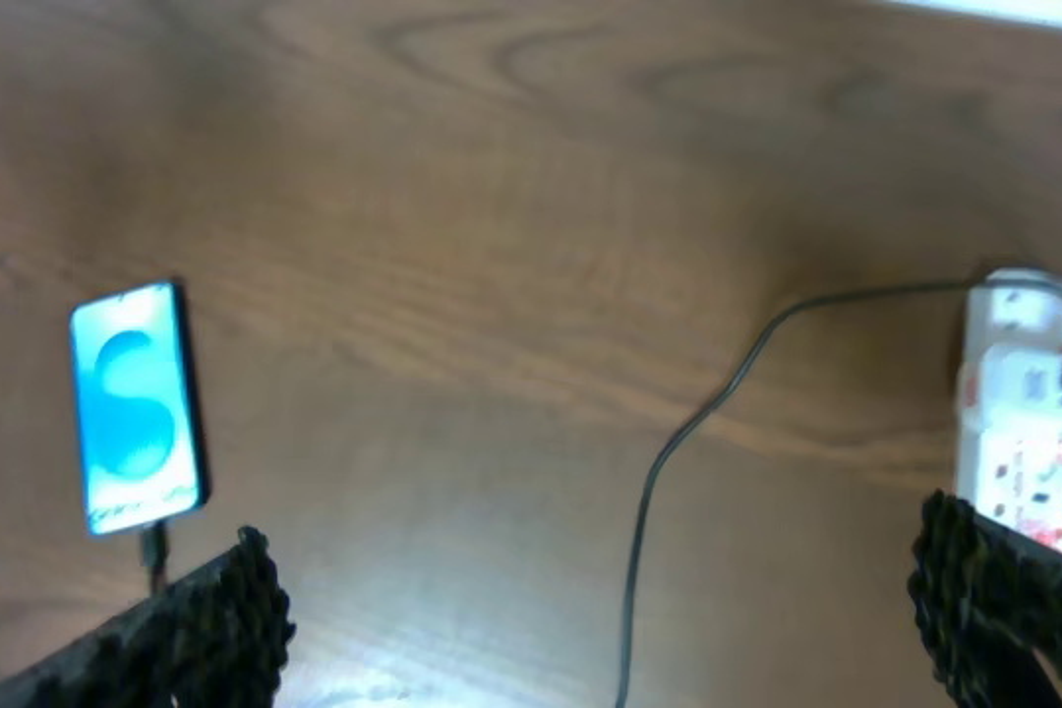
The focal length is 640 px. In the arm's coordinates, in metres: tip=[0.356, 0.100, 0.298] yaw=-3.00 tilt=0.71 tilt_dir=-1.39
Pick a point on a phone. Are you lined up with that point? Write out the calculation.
Phone: pixel (144, 472)
Spot straight below the gripper: (596, 545)
Error right in the picture ~ -0.287 m
Error up in the picture ~ 0.042 m
Picture right, in the arm's axes = (cos(yaw), sin(yaw)) = (cos(-3.00), sin(-3.00)) = (-0.990, -0.141)
Picture up, in the arm's axes = (-sin(yaw), cos(yaw)) = (0.141, -0.990)
Move = error right * picture right + error up * picture up = -0.287 * (-0.990, -0.141) + 0.042 * (0.141, -0.990) = (0.290, -0.001) m
Goal = tip + move = (0.356, 0.100) + (0.290, -0.001) = (0.646, 0.099) m
Distance to move = sqrt(0.290**2 + (-0.001)**2) = 0.290 m
Lined up (within 0.02 m)? 0.290 >= 0.02, so no
